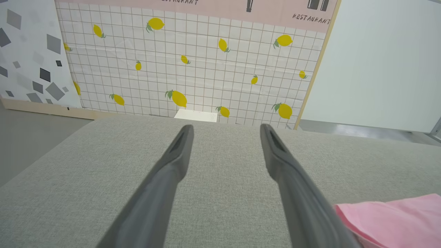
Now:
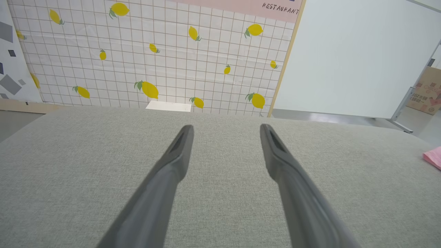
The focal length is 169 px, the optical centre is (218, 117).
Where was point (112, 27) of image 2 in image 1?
[148, 40]
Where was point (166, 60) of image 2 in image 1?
[196, 71]
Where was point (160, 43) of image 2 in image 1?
[191, 54]
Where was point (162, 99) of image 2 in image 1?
[190, 107]
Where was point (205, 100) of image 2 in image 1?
[231, 110]
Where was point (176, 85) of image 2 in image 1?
[204, 95]
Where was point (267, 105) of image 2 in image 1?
[295, 115]
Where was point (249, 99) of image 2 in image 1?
[276, 109]
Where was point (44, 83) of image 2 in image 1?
[84, 90]
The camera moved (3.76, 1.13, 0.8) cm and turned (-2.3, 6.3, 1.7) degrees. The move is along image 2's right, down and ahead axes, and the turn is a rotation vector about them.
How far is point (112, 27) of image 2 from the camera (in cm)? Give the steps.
Same point in image 1: (148, 40)
Lens distortion: small
Corrected for the turn = (148, 40) rotated by (2.3, -6.3, -1.7) degrees = (121, 30)
Disparity in x = 121 - 112 = 9 px, too small to triangulate
Depth by eye: about 70.5 cm
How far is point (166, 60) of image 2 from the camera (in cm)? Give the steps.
Same point in image 1: (196, 71)
Lens distortion: small
Corrected for the turn = (196, 71) rotated by (2.3, -6.3, -1.7) degrees = (175, 64)
Disparity in x = 175 - 166 = 9 px, too small to triangulate
Depth by eye: about 79.5 cm
